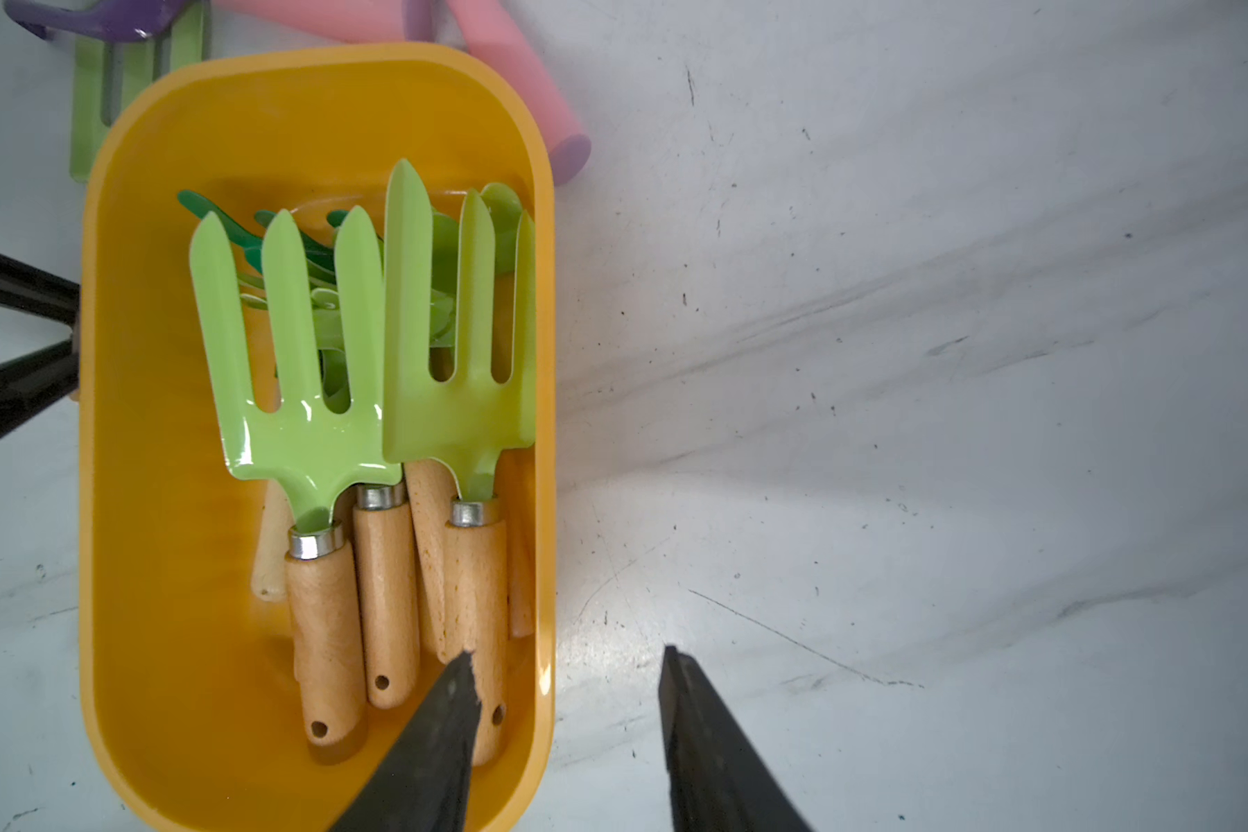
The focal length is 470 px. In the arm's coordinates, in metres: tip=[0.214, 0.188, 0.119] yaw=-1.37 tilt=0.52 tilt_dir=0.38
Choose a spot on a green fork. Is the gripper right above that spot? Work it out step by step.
Green fork: pixel (457, 420)
Where the gripper would land: (602, 552)
Offset right in the picture ≈ -0.049 m
Offset up in the picture ≈ 0.053 m
Picture right, in the arm's axes = (cos(yaw), sin(yaw)) = (cos(-1.37), sin(-1.37)) = (0.199, -0.980)
Picture up, in the arm's axes = (-sin(yaw), cos(yaw)) = (0.980, 0.199)
Move = offset right * picture right + offset up * picture up = -0.049 * (0.199, -0.980) + 0.053 * (0.980, 0.199) = (0.042, 0.059) m
Target = tip + move = (0.214, 0.188) + (0.042, 0.059) = (0.256, 0.247) m
Distance to move = sqrt(0.042^2 + 0.059^2) = 0.072 m
Lined up (within 0.02 m)? 0.072 >= 0.02, so no
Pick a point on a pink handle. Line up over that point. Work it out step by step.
Pink handle: pixel (494, 39)
Where the gripper would land: (602, 552)
Offset right in the picture ≈ -0.045 m
Offset up in the picture ≈ 0.202 m
Picture right, in the arm's axes = (cos(yaw), sin(yaw)) = (cos(-1.37), sin(-1.37)) = (0.199, -0.980)
Picture up, in the arm's axes = (-sin(yaw), cos(yaw)) = (0.980, 0.199)
Move = offset right * picture right + offset up * picture up = -0.045 * (0.199, -0.980) + 0.202 * (0.980, 0.199) = (0.189, 0.084) m
Target = tip + move = (0.214, 0.188) + (0.189, 0.084) = (0.403, 0.272) m
Distance to move = sqrt(0.189^2 + 0.084^2) = 0.207 m
Lined up before the move (within 0.02 m)? 0.207 >= 0.02, so no
